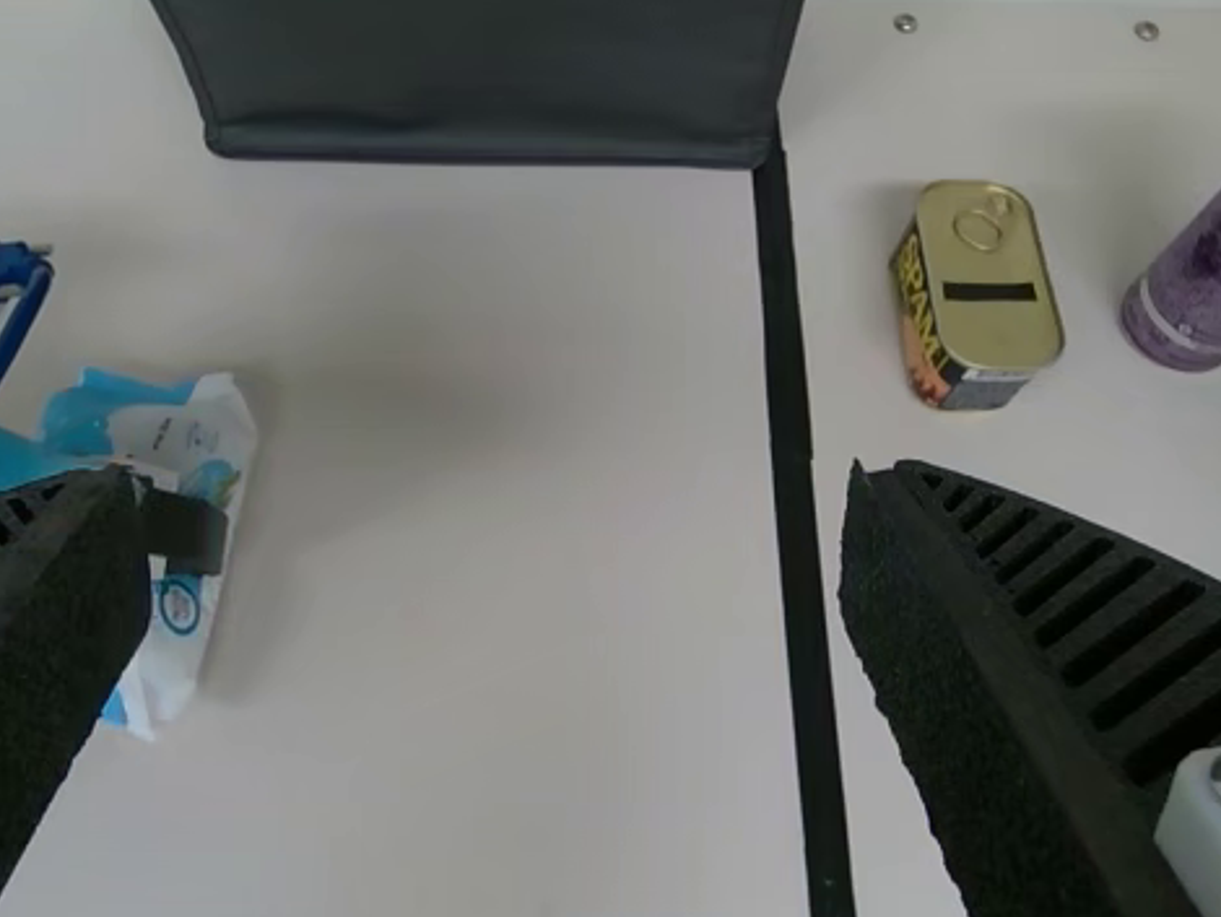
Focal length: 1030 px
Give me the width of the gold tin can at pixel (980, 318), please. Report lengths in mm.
65

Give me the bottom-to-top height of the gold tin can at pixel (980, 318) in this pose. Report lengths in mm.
42

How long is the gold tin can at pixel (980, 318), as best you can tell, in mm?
110

